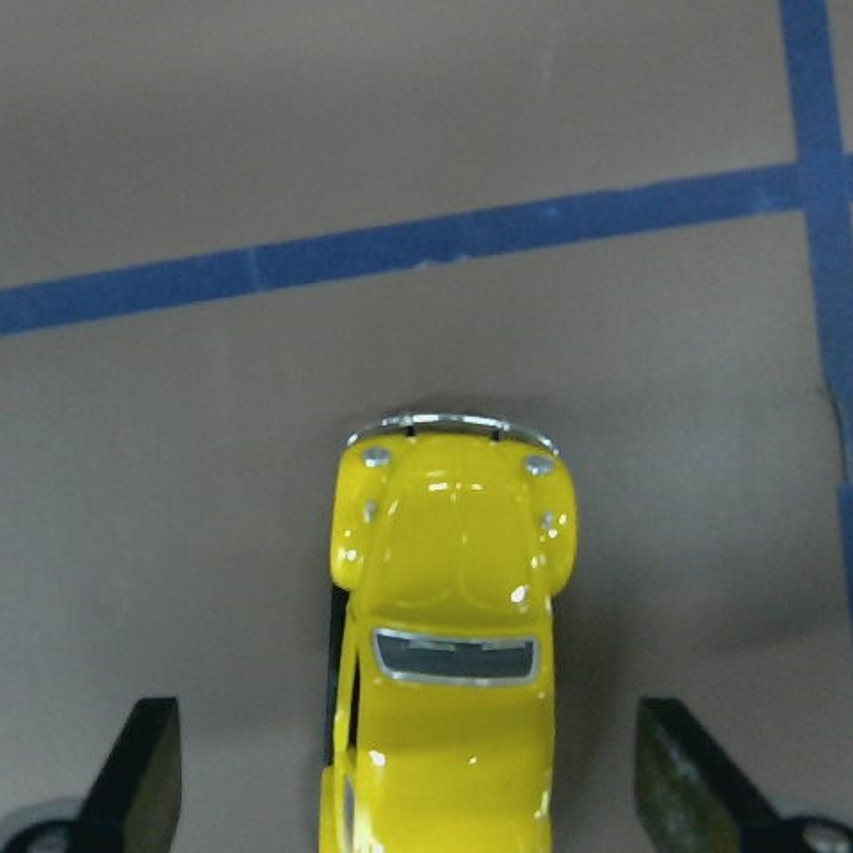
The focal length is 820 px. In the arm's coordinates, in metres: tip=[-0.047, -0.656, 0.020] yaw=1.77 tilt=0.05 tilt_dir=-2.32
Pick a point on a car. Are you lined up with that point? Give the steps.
Car: pixel (454, 504)
Spot straight below the gripper: (403, 724)
Error right in the picture ≈ 0.010 m
Error up in the picture ≈ 0.043 m
Picture right, in the arm's axes = (cos(yaw), sin(yaw)) = (cos(1.77), sin(1.77)) = (-0.198, 0.980)
Picture up, in the arm's axes = (-sin(yaw), cos(yaw)) = (-0.980, -0.198)
Move = error right * picture right + error up * picture up = 0.010 * (-0.198, 0.980) + 0.043 * (-0.980, -0.198) = (-0.044, 0.001) m
New position = tip + move = (-0.047, -0.656) + (-0.044, 0.001) = (-0.091, -0.655) m
Distance to move = sqrt((-0.044)^2 + 0.001^2) = 0.044 m
Lined up (within 0.02 m)? 0.044 >= 0.02, so no
